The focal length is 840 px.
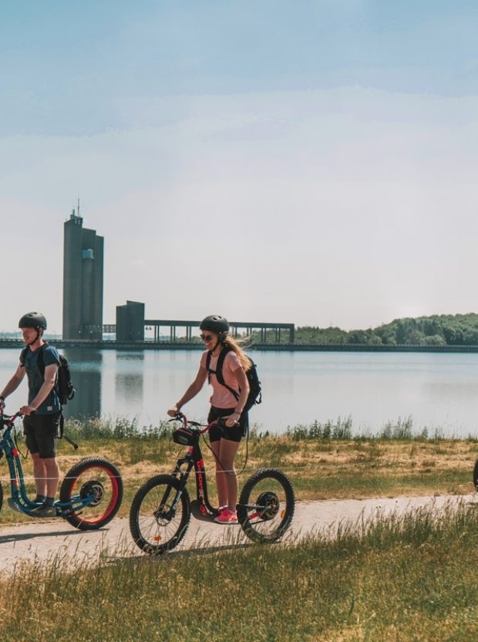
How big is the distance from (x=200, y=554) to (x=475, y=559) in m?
2.22

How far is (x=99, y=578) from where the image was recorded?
600 centimetres

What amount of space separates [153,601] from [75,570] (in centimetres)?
87

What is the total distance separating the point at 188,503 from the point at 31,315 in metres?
2.44

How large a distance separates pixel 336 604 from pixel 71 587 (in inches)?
71.9

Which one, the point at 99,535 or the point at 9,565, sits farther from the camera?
the point at 99,535

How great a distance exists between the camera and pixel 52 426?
8.13 metres

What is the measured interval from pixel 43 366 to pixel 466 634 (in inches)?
185

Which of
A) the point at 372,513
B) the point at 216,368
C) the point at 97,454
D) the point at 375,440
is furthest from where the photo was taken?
the point at 375,440

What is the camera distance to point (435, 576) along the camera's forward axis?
20.1 feet

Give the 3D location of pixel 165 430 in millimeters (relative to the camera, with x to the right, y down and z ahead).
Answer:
(-1917, 2861, 21766)

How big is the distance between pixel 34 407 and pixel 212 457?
31.1 ft

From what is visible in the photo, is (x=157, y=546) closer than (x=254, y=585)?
No

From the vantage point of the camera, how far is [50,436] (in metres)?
8.12

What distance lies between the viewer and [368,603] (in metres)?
5.54

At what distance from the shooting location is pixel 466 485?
11.5m

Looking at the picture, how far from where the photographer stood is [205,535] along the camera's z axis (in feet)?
24.9

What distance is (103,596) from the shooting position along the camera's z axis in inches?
223

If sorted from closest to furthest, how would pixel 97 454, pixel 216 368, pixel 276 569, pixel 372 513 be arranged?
pixel 276 569, pixel 216 368, pixel 372 513, pixel 97 454

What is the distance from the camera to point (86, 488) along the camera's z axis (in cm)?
825

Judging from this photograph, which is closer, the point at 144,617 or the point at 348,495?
the point at 144,617

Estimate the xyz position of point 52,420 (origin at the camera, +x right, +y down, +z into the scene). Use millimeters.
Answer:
(-1806, 961, 8109)

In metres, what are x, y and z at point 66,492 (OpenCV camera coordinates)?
(-1.68, 1.68, 8.16)
